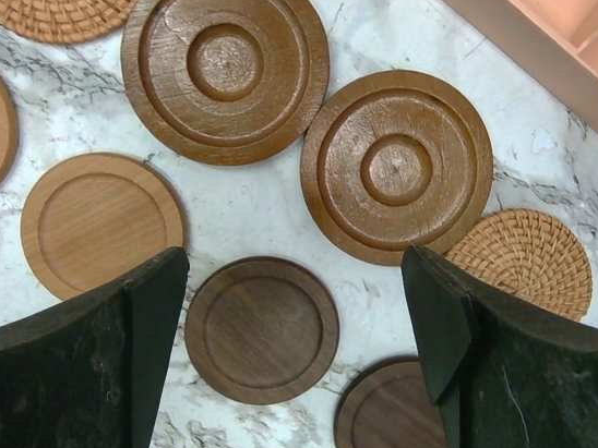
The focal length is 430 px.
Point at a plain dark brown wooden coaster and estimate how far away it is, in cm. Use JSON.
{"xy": [262, 319], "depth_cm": 24.9}
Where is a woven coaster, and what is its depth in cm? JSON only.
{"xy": [522, 251], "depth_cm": 25.5}
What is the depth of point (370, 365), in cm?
26.3
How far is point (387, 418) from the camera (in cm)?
26.3
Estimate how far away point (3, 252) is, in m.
0.24
